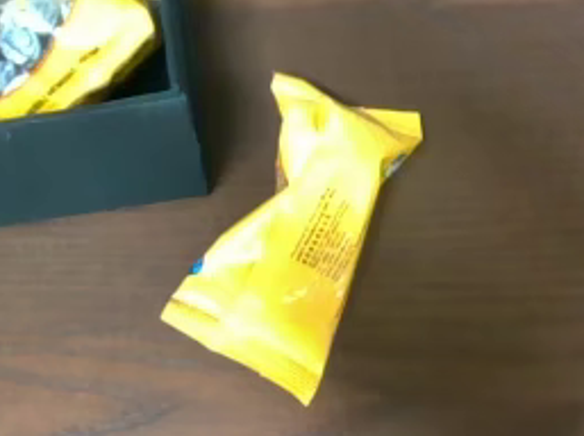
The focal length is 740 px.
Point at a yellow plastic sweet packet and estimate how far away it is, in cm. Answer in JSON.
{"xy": [257, 305], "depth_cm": 27.9}
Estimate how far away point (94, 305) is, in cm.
30.4
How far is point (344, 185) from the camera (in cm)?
27.7
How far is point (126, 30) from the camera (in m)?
0.253
